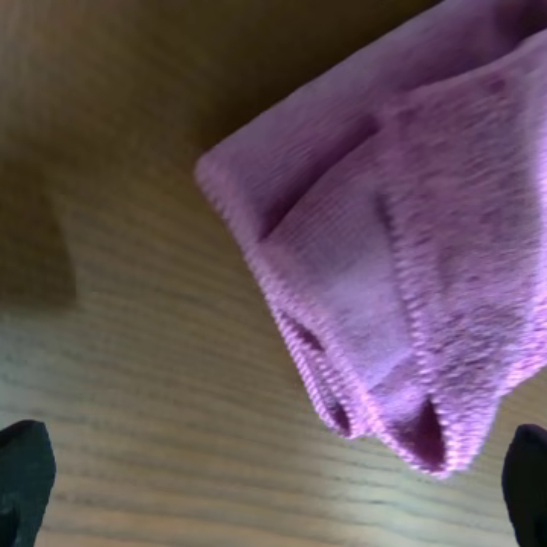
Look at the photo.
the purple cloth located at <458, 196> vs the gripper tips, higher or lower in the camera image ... Higher.
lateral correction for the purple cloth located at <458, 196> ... Right.
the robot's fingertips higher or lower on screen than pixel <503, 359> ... Lower.
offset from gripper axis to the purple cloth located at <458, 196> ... 4.4 centimetres right, 3.8 centimetres up.
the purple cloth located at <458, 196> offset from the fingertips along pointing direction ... 4.2 centimetres.
